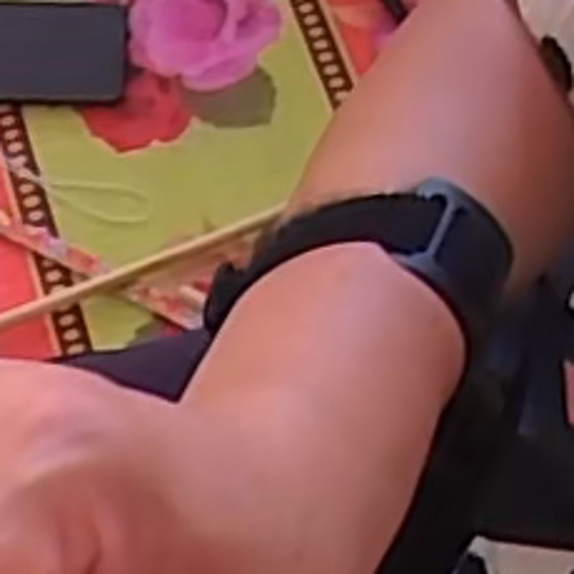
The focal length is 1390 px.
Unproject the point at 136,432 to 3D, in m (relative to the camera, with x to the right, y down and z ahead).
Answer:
(-0.025, 0.024, 0.228)

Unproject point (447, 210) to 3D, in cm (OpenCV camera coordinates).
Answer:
(4.0, -1.9, 34.8)

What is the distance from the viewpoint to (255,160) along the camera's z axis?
3.042 ft

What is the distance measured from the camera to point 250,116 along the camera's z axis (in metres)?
0.942

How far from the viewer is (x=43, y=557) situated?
21.3 centimetres

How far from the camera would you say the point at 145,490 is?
22.3 cm

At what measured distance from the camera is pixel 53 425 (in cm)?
22.1

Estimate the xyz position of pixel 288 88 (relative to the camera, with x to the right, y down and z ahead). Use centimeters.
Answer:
(0.1, -13.7, 95.3)

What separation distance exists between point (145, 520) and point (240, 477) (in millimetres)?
24

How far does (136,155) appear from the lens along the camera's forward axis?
36.39 inches

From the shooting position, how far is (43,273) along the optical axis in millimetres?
890

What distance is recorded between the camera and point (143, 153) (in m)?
0.924

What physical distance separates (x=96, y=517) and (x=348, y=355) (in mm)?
95

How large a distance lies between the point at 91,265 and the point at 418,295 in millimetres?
588

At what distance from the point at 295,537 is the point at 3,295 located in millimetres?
666

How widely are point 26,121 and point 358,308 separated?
2.120 ft

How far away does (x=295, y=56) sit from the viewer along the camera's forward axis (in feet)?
3.142
